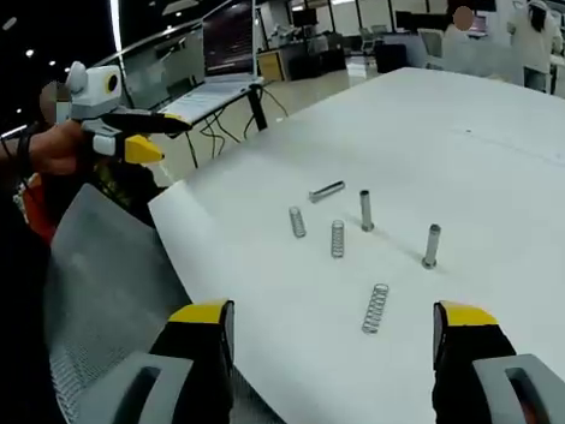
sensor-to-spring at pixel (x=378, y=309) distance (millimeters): 228
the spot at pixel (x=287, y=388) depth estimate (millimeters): 195
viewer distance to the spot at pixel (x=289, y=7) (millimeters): 4534
